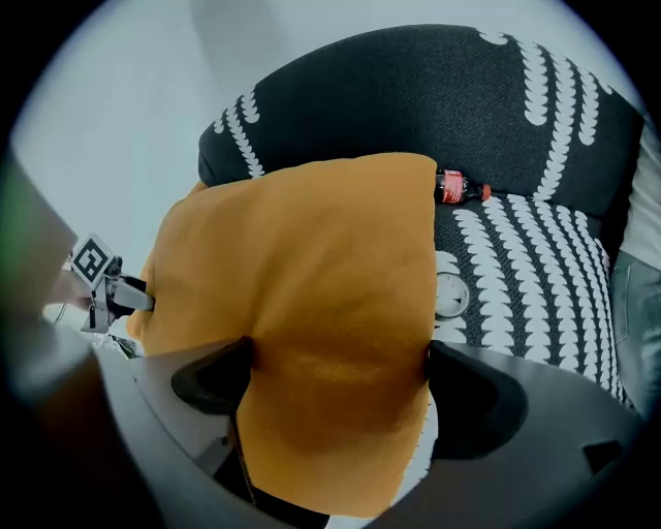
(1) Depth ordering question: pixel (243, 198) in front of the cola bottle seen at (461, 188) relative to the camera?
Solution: yes
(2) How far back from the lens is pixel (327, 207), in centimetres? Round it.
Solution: The depth is 11 cm.
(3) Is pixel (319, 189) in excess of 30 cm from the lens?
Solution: no
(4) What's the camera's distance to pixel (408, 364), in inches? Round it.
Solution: Estimated at 3 in.
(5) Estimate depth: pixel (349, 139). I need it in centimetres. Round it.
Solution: Close to 24 cm.
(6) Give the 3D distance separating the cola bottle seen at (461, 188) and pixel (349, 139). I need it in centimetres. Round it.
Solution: About 22 cm, straight-line.
